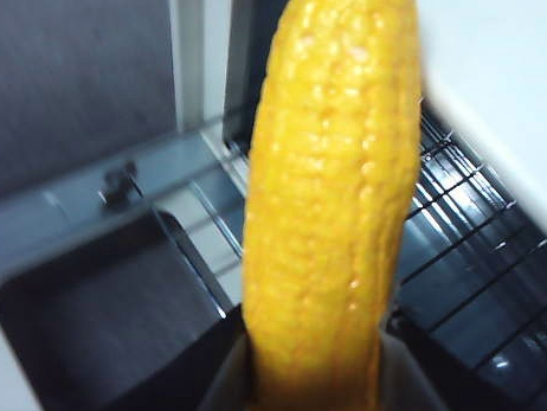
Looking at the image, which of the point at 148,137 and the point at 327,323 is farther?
the point at 148,137

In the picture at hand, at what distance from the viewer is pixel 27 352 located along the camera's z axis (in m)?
0.269

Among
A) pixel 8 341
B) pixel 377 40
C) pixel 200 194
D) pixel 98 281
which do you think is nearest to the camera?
pixel 377 40

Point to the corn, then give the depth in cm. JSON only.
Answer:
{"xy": [332, 192], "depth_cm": 9.8}

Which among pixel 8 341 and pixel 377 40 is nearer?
pixel 377 40

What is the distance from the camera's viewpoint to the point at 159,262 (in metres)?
0.300

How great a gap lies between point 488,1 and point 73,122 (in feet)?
0.876

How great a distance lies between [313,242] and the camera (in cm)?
10.1

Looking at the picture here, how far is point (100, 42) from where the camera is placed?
36.6 centimetres

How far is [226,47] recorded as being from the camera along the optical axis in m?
0.222

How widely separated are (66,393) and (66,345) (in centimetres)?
2.3

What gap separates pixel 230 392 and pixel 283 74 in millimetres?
62

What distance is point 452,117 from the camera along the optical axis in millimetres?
119

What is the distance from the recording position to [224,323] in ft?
0.380

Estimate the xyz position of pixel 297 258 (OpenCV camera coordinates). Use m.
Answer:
(0.005, 0.010, 0.102)

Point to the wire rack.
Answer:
(487, 276)

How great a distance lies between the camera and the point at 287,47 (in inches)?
3.93

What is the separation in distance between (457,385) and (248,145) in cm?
21.0

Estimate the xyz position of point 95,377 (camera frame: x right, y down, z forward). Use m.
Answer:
(-0.086, 0.084, 0.268)
